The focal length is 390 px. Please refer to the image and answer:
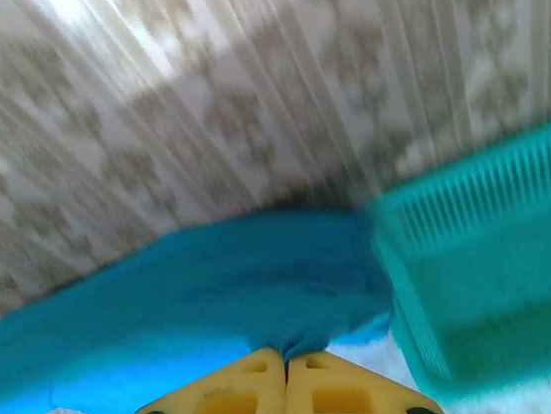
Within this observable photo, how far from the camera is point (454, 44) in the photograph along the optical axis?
0.41 meters

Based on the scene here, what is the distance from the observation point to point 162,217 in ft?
1.68

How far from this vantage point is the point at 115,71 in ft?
1.25

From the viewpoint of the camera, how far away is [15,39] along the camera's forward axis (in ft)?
1.16

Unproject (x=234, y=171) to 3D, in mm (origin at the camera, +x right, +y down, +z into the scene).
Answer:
(-50, -43, 480)

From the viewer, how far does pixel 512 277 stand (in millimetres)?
460

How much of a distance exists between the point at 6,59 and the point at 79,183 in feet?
0.49

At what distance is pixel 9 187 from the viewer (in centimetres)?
45.3

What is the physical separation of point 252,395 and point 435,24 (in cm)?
42.1

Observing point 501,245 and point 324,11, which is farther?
point 501,245

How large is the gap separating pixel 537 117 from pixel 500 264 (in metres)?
0.19

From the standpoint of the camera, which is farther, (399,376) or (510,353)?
(399,376)

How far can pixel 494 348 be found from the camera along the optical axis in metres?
0.40

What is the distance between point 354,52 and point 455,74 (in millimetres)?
122

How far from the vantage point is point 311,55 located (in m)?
0.40

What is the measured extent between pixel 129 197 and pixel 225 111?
0.548 ft

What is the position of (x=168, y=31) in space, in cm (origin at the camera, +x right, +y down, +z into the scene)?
(-9.9, -16.3, 36.5)

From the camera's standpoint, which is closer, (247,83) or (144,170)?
(247,83)

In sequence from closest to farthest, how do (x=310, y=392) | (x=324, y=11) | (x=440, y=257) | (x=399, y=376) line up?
(x=310, y=392), (x=324, y=11), (x=399, y=376), (x=440, y=257)

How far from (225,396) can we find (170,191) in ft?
1.44

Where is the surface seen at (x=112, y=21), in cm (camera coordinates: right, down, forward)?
(-14.6, -16.7, 35.3)

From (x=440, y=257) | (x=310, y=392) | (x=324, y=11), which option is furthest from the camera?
(x=440, y=257)

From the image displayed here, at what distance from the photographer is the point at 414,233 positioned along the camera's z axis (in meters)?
0.53
